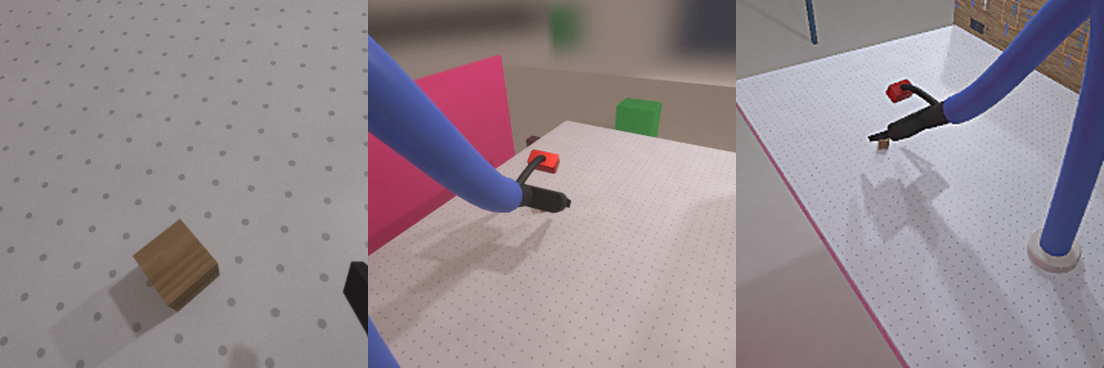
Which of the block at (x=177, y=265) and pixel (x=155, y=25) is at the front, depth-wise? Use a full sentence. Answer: In the comparison between the block at (x=177, y=265) and pixel (x=155, y=25), the closer to the camera is the block at (x=177, y=265).
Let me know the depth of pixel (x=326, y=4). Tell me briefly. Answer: The distance between the lens and pixel (x=326, y=4) is 0.204m.
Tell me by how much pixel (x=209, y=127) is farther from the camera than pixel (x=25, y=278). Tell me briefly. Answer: The front-to-back separation from pixel (x=25, y=278) back to pixel (x=209, y=127) is 0.026m.
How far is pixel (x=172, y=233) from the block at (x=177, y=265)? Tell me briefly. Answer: Straight-line distance, pixel (x=172, y=233) to the block at (x=177, y=265): 0.013m.
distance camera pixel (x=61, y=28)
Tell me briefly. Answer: The photo places pixel (x=61, y=28) at a depth of 0.232m.
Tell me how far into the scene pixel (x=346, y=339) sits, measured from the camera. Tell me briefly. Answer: In camera coordinates, pixel (x=346, y=339) has a depth of 0.110m.
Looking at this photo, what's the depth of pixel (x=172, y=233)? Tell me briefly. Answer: The z-distance from the camera to pixel (x=172, y=233) is 0.116m.
